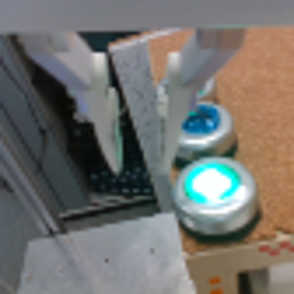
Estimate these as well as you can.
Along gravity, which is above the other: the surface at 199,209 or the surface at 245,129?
The one that's higher is the surface at 199,209.
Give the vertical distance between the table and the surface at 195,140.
Measured up from the table, the surface at 195,140 is at 0.037 metres.
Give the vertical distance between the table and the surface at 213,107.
Measured up from the table, the surface at 213,107 is at 0.043 metres.
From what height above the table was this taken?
The lens's height over the table is 0.260 metres.
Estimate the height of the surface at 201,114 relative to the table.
The surface at 201,114 is 0.042 metres above the table.
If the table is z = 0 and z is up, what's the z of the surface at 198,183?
The surface at 198,183 is 0.039 metres above the table.
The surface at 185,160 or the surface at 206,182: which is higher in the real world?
The one that's higher is the surface at 206,182.
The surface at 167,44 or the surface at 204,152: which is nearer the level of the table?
Of the surface at 167,44 and the surface at 204,152, the surface at 167,44 is lower.
